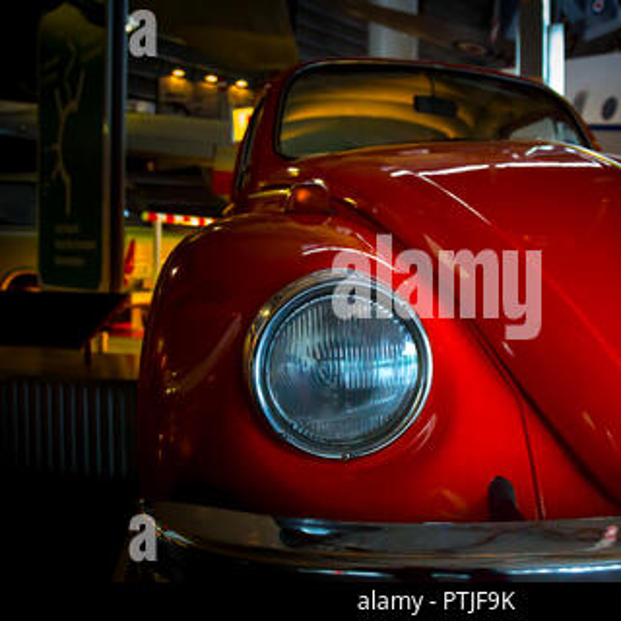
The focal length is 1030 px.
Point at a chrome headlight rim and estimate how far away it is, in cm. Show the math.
Pixel: (297, 301)
Opposite edges: (259, 311), (418, 414)
Apparent span = sqrt((418 - 259)^2 + (414 - 311)^2) = 189 px
Physical span ≈ 22.1 cm
Depth = focal length * physical span / apparent span = 1030 * 22.1 / 189 = 120.4 cm
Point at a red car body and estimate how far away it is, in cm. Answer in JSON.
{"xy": [493, 392], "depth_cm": 129.6}
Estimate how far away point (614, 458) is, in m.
1.278
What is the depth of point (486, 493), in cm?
126.2
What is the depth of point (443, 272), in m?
1.326
